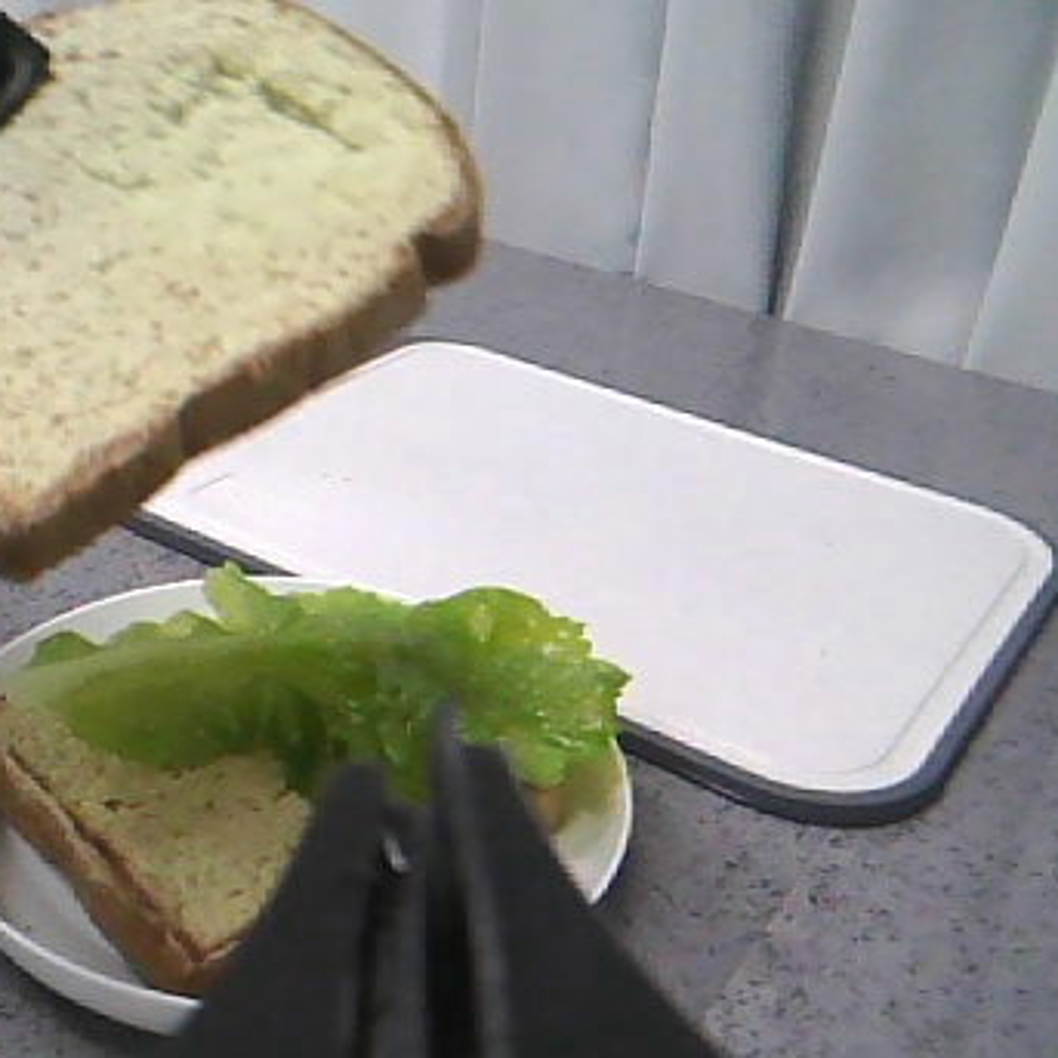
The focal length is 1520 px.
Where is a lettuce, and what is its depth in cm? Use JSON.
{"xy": [316, 680], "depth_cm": 40.5}
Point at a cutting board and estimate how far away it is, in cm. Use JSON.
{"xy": [815, 618], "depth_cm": 52.2}
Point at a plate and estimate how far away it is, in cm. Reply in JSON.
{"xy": [13, 892], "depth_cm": 36.8}
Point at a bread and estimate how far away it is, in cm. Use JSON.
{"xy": [63, 300], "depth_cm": 28.3}
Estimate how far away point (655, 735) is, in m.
0.449
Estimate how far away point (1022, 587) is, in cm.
55.8
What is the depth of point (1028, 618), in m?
0.537
